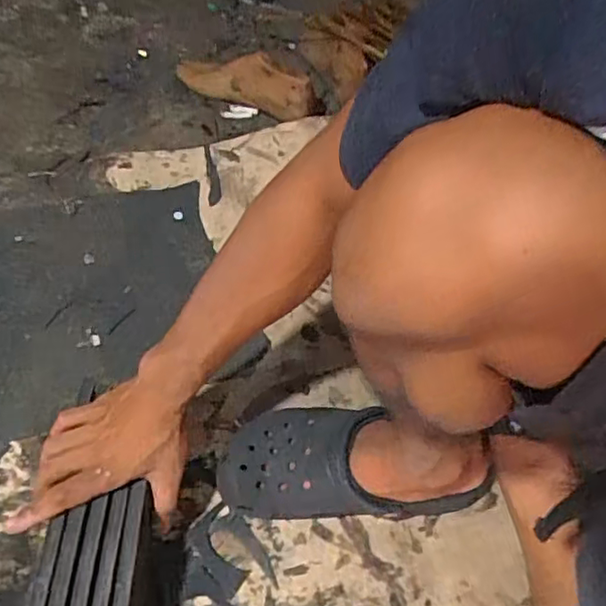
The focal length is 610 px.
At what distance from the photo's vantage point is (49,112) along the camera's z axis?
825 mm

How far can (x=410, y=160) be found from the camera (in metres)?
0.25

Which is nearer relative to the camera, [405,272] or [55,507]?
[405,272]

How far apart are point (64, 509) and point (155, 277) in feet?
0.98

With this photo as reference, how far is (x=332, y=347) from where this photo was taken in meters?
0.69

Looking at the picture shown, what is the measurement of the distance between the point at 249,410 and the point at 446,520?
0.724 feet

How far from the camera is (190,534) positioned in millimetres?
587

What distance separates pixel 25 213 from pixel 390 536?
1.797 feet

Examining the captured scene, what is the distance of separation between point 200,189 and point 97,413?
36.1 centimetres

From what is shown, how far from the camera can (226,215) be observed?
0.79 meters

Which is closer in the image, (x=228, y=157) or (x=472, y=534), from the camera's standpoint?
(x=472, y=534)

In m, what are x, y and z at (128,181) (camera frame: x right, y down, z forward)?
(-0.222, -0.155, 0.757)

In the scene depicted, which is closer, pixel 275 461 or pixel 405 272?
pixel 405 272

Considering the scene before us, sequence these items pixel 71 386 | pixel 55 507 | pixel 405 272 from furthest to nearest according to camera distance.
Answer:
pixel 71 386, pixel 55 507, pixel 405 272

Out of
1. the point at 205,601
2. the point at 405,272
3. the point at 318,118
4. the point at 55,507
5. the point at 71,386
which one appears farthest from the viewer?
the point at 318,118

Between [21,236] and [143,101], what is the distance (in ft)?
0.89

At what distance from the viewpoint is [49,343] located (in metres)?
0.66

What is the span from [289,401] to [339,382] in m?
0.06

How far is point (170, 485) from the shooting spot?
20.82 inches

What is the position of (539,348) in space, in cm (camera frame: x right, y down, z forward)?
(9.9, 1.9, 26.7)

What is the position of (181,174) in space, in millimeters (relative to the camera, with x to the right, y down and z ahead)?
(-162, -171, 794)

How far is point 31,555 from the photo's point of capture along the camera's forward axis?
56.0 centimetres

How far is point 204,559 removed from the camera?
0.58m
